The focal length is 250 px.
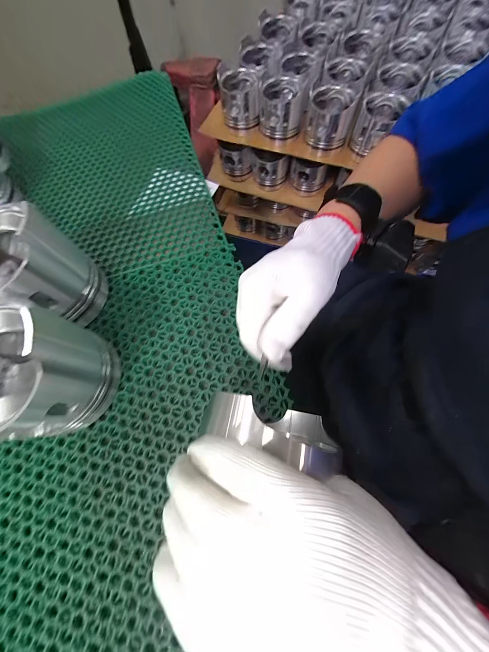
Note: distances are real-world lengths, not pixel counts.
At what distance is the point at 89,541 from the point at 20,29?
171.5 centimetres

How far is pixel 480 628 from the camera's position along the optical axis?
10.5 cm

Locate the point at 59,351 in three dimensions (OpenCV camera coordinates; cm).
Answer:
(-15.2, 2.1, 20.1)

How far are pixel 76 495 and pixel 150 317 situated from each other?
0.179 meters

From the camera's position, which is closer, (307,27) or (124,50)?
(307,27)

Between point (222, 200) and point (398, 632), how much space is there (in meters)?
0.945

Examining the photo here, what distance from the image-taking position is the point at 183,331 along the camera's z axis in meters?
0.272

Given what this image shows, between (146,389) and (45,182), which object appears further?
(45,182)

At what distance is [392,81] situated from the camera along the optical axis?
0.541 meters

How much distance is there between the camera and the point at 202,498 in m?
0.117

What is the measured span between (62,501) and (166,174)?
408mm

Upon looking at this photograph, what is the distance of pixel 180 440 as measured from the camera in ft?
0.776

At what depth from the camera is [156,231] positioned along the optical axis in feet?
1.053

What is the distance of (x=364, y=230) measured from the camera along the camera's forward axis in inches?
8.86

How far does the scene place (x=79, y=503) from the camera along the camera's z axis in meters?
0.222

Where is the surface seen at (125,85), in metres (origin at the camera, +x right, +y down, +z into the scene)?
(-0.210, -0.425, 0.428)

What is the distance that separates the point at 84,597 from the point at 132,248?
0.340 metres

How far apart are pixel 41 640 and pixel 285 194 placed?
858 millimetres

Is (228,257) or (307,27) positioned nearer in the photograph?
(228,257)

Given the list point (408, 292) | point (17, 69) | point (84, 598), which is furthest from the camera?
point (17, 69)

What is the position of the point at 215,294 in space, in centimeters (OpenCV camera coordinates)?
(-3.3, -3.8, 28.5)

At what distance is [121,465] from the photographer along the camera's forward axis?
23.0cm

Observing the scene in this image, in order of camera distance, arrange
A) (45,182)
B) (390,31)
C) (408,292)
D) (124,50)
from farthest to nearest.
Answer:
1. (124,50)
2. (390,31)
3. (45,182)
4. (408,292)
